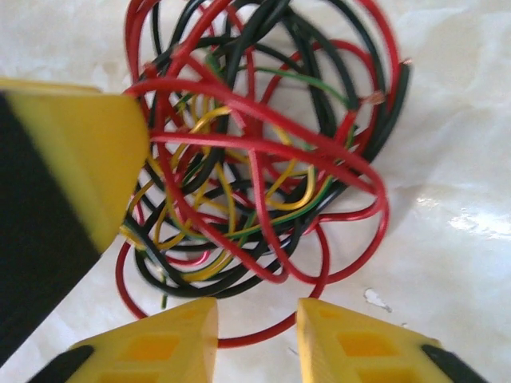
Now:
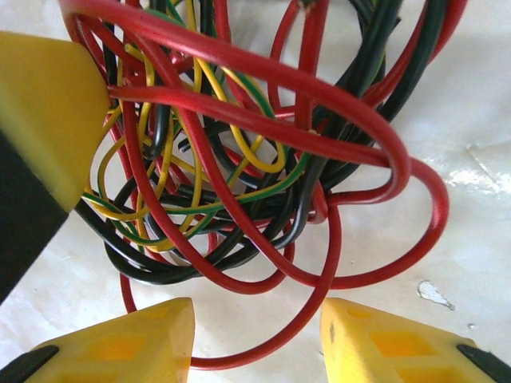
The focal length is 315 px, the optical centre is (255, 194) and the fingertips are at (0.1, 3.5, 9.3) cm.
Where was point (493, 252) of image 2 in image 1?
[417, 266]
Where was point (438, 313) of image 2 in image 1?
[380, 314]
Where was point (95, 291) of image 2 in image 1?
[109, 295]
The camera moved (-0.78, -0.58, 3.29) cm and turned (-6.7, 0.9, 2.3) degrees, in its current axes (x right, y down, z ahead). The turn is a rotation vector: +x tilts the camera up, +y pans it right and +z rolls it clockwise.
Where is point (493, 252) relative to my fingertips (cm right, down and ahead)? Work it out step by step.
Same point in image 1: (417, 266)
Lens distortion: small
Without the rotation = (417, 266) rotated by (6.7, -0.9, -2.3) degrees = (410, 221)
Shift in x = 410 - 493 = -83 px
Pixels from centre = 410 - 255 = 155 px
Depth = (focal length * move right - pixels from centre * move ahead) / shift = (315 * (-0.78) - 155 * 3.29) / (-83) = (-245.7 - 509.95) / (-83) = -755.65 / (-83) = 9.1 cm
Right of the camera = (x - centre x) * depth / focal length = (493 - 255) * 9.1 / 315 = 6.9 cm
Down from the camera = (y - centre y) * depth / focal length = (252 - 194) * 9.1 / 315 = 1.7 cm
Offset = (right, down, depth) - fingertips = (6.9, 1.7, 9.1) - (0.1, 3.5, 9.3) = (6.8, -1.8, -0.2) cm
Is that point where the fingertips would close? no
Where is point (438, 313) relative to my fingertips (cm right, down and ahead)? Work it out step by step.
Same point in image 1: (380, 314)
Lens distortion: small
Without the rotation = (380, 314) rotated by (6.7, -0.9, -2.3) degrees = (374, 268)
Shift in x = 374 - 438 = -64 px
Pixels from centre = 374 - 255 = 119 px
Depth = (focal length * move right - pixels from centre * move ahead) / shift = (315 * (-0.78) - 119 * 3.29) / (-64) = (-245.7 - 391.51) / (-64) = -637.21 / (-64) = 10.0 cm
Right of the camera = (x - centre x) * depth / focal length = (438 - 255) * 10.0 / 315 = 5.8 cm
Down from the camera = (y - centre y) * depth / focal length = (313 - 194) * 10.0 / 315 = 3.8 cm
Offset = (right, down, depth) - fingertips = (5.8, 3.8, 10.0) - (0.1, 3.5, 9.3) = (5.7, 0.3, 0.7) cm
Is that point where the fingertips would close? no
